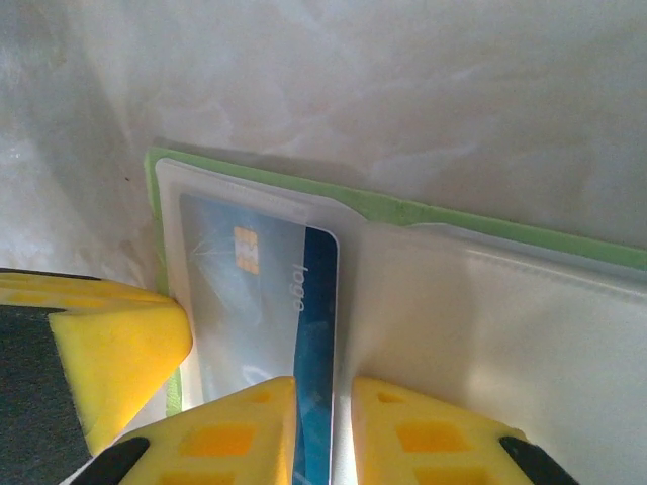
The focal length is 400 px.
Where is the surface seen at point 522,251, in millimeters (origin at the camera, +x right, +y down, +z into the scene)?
(35, 1, 70)

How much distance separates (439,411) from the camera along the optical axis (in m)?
0.073

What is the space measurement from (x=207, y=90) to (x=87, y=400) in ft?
0.265

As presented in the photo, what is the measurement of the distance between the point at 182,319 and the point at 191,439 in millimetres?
63

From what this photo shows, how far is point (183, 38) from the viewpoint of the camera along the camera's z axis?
0.101 metres

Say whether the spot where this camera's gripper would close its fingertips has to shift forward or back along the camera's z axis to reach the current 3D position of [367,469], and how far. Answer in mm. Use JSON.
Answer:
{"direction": "back", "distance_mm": 22}

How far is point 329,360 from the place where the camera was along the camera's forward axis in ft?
0.324

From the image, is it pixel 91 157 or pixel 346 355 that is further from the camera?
pixel 91 157

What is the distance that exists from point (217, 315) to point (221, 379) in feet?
0.079

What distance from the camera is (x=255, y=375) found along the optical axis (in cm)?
11.6

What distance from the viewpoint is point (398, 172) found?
0.079 meters

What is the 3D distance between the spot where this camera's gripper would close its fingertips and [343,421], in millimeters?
11

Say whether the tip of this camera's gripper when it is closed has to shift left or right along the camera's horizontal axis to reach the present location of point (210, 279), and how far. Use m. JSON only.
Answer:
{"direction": "left", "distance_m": 0.034}

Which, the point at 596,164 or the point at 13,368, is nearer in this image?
the point at 596,164

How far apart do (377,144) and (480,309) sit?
0.038 meters

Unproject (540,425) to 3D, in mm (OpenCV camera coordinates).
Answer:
(42, 34, 75)

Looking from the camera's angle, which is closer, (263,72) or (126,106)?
(263,72)

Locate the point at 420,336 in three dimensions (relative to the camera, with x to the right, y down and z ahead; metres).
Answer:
(0.021, 0.019, 0.085)

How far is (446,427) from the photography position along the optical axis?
0.069m

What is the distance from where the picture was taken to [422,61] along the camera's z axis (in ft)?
0.231

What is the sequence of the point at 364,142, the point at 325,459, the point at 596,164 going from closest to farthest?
the point at 596,164, the point at 364,142, the point at 325,459

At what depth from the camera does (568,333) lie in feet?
0.223

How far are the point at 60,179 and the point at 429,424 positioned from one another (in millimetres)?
168

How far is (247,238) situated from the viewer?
0.104 metres

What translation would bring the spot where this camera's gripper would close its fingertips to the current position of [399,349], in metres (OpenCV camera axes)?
(0.016, -0.012, -0.005)

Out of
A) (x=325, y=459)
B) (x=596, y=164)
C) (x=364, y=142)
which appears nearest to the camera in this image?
(x=596, y=164)

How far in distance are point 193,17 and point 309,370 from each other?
0.304 ft
